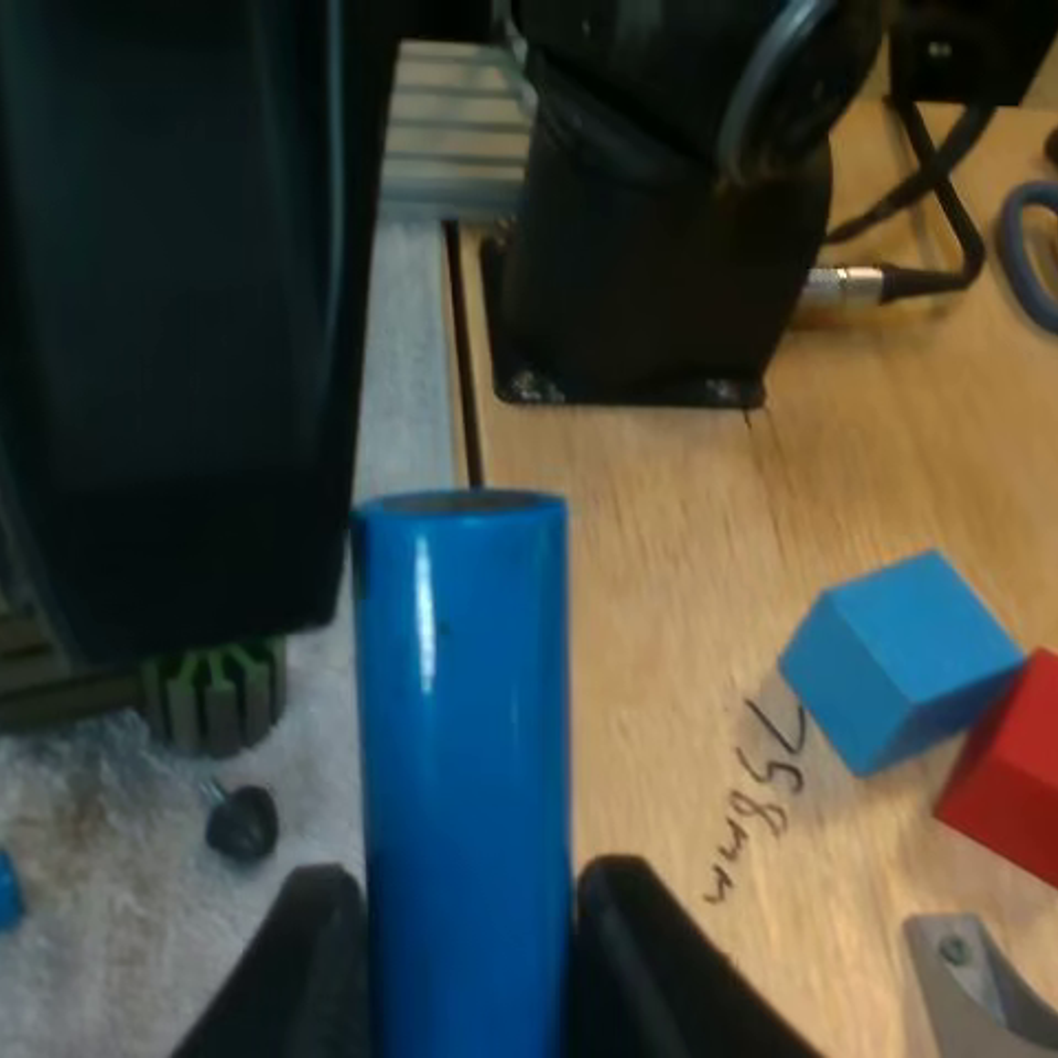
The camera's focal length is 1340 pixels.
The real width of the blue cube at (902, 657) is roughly 56 mm.
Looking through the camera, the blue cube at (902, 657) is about 362 mm away.
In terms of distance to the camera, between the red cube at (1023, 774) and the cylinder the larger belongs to the red cube.
